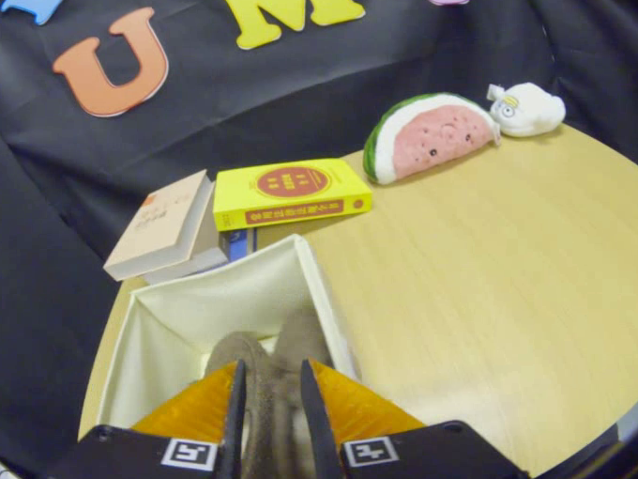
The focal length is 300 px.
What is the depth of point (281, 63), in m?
0.659
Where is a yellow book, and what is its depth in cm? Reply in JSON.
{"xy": [303, 190], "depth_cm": 50.9}
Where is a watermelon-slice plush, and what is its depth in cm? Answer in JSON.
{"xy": [436, 126], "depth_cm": 48.0}
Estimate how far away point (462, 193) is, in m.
0.459
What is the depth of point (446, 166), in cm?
54.1
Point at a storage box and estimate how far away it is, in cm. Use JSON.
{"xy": [207, 304], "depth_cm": 29.9}
